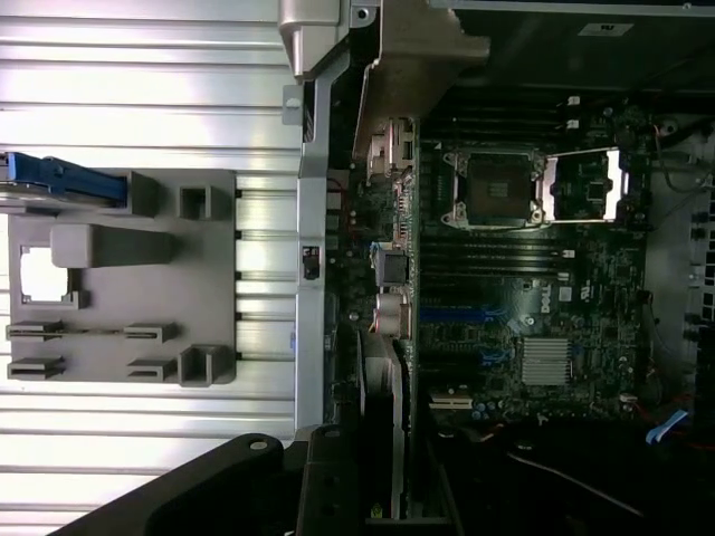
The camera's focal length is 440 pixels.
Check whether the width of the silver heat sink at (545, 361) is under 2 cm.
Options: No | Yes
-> No
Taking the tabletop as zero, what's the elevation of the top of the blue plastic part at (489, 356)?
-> 2.0 cm
